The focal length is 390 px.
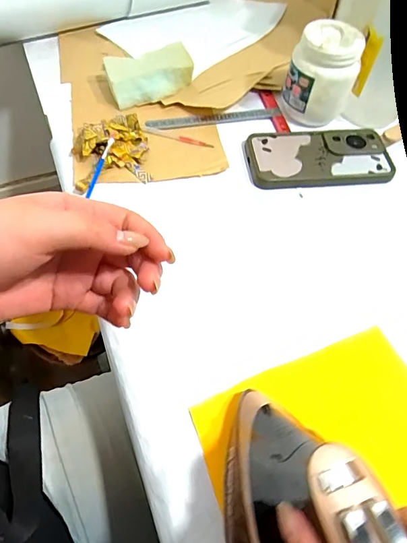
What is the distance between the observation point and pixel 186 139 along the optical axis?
1.517 ft

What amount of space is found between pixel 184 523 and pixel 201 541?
1.6 cm

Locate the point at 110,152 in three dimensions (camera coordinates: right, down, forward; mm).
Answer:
(-100, -129, 428)

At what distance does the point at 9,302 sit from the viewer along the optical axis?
250 mm

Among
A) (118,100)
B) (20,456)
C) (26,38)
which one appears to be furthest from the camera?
(26,38)

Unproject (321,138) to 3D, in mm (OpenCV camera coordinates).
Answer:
(139, -156, 462)

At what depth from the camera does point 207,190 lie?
43.7 centimetres

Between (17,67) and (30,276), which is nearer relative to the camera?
(30,276)

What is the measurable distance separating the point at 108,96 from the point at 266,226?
259 mm

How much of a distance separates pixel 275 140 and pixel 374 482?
375 mm

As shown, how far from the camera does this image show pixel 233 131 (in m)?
0.477

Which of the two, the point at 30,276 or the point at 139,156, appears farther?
the point at 139,156

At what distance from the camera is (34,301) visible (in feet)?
0.864

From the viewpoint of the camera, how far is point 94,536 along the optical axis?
15.26 inches

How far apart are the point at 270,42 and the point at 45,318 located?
63.4 cm

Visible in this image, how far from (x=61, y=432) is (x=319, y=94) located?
1.525ft

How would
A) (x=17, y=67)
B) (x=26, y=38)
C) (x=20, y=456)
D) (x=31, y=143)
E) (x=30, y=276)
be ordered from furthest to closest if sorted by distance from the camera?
(x=31, y=143)
(x=17, y=67)
(x=26, y=38)
(x=20, y=456)
(x=30, y=276)

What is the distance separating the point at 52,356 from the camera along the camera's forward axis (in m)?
0.744

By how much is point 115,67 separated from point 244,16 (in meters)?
0.246

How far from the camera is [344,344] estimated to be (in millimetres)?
344

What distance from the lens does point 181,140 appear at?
1.518ft

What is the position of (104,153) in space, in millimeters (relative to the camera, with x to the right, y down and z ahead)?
(-107, -128, 427)

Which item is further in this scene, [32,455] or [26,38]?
[26,38]
